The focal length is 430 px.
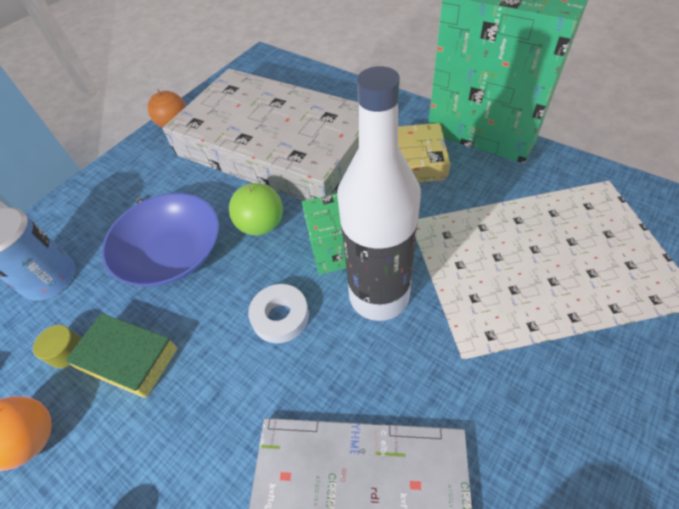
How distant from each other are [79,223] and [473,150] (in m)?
0.618

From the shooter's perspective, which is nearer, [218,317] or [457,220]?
[218,317]

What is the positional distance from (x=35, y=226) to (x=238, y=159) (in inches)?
10.78

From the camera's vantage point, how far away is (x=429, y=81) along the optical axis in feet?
7.133

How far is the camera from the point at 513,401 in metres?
0.462

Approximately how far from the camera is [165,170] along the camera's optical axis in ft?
2.347

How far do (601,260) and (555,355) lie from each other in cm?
15.4

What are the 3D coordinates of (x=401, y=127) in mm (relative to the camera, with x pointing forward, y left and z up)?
(680, -98, 198)

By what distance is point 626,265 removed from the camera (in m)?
0.546

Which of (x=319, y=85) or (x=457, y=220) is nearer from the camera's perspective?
(x=457, y=220)

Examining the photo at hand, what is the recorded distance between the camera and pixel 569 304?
52.1cm

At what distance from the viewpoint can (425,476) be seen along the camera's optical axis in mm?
417

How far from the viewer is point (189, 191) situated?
682mm

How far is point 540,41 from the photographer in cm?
52.2

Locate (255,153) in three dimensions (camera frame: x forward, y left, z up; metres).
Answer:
(0.636, 0.122, 0.147)

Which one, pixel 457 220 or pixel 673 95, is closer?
pixel 457 220

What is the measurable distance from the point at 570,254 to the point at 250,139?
475 millimetres
